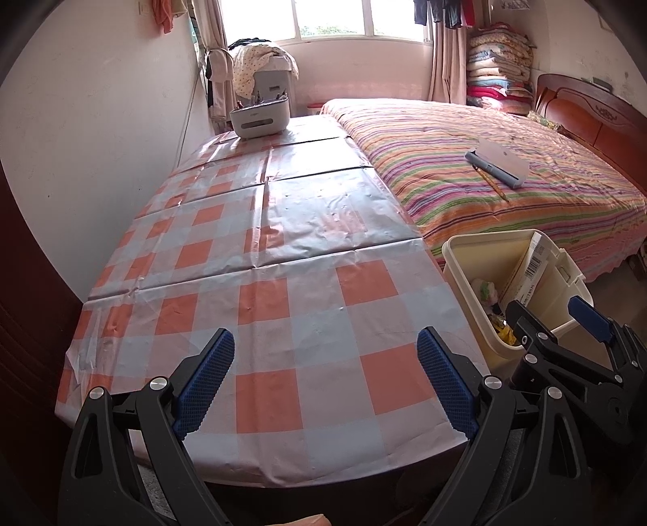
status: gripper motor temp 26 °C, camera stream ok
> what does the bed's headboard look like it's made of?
Dark reddish-brown wood
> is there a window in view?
Yes, there's a window at the back of the room.
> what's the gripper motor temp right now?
26 °C
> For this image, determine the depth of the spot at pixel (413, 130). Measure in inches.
26.8
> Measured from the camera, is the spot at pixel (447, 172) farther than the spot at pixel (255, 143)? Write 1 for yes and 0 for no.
0
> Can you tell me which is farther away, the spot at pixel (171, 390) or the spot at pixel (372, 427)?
spot at pixel (372, 427)
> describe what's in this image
A bedroom with a table under a shiny checked cover, a bed with a striped spread, a stack of folded bedding by the window, a cream bin, and black gripper jaws with blue pads in the foreground.
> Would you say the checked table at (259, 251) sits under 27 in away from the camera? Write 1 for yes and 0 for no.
1
